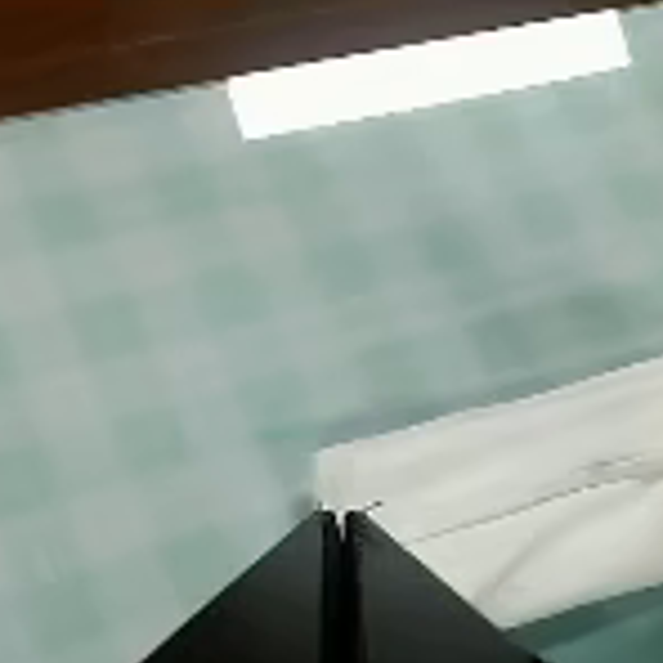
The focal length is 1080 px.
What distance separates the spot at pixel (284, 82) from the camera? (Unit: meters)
0.741 m.
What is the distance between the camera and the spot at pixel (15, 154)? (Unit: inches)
26.5 in.
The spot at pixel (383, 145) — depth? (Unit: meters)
0.735 m.
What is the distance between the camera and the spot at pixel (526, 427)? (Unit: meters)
0.657 m.
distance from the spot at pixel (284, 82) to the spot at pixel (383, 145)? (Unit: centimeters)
8.0 cm.
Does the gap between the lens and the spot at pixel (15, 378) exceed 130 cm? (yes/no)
No.
